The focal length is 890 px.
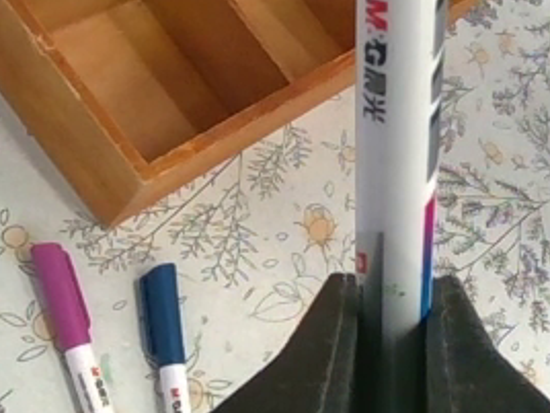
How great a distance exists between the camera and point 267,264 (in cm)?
40.5

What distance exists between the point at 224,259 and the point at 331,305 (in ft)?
0.898

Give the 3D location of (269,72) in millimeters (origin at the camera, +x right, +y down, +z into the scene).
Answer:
(-1, -59, 394)

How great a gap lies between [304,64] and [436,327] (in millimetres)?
356

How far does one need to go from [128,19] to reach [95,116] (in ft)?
0.308

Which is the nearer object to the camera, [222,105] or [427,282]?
[427,282]

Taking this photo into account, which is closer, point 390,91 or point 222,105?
point 390,91

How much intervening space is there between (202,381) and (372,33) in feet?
0.952

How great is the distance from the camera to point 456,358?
10.1cm

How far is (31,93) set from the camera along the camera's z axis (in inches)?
14.32

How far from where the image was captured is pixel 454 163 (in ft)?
1.586

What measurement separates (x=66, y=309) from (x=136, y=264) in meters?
0.040

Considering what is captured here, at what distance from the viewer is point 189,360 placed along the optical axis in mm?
371

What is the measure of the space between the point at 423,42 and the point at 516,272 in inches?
15.64

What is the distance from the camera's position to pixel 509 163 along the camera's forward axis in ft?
1.654

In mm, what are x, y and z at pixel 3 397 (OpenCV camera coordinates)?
(-95, 68, 335)

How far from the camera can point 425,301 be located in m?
0.117

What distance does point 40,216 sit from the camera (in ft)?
1.205

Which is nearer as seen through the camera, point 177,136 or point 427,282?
point 427,282

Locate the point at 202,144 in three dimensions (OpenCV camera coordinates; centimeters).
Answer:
(-2.7, -2.5, 35.6)

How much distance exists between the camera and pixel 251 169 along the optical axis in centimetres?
42.2
